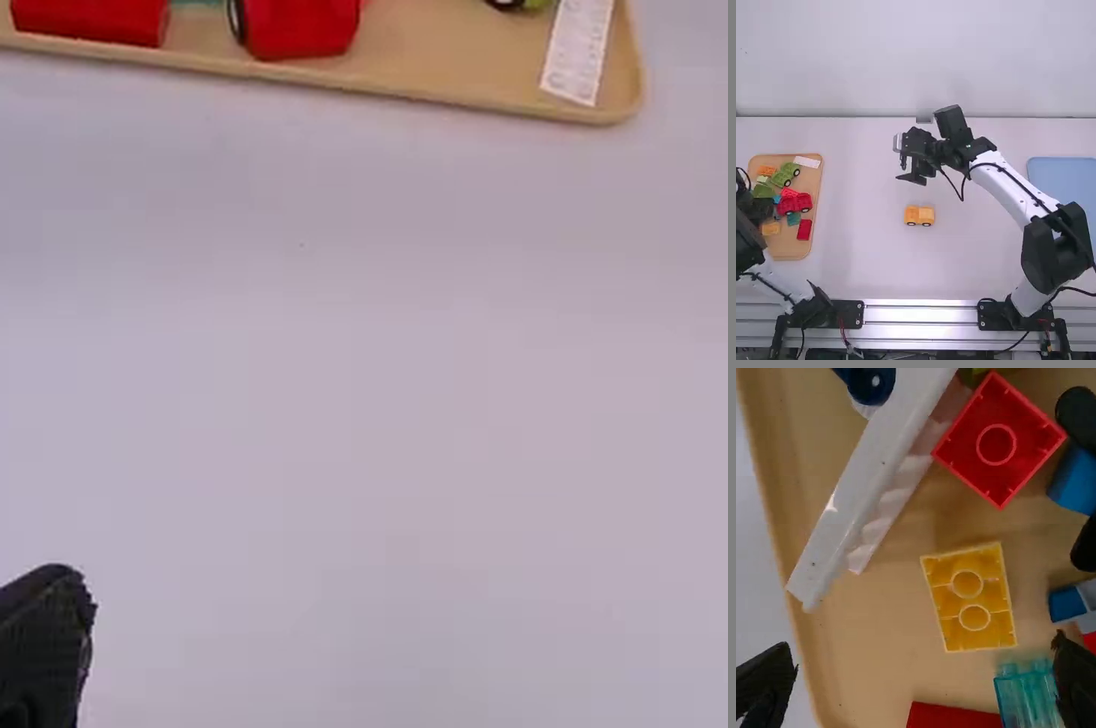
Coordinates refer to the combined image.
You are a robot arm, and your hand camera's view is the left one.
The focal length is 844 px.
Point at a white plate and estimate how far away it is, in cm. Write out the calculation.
Pixel: (579, 43)
Edges: (551, 36), (604, 48)
Size in the image = sqrt((604 - 551)^2 + (48 - 36)^2) = 54 px
Physical size ≈ 3.1 cm
Depth = focal length * physical size / size in the image = 844 * 3.1 / 54 = 48.5 cm
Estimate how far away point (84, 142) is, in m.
0.375
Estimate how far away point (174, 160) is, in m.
0.384
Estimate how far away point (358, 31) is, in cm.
44.9
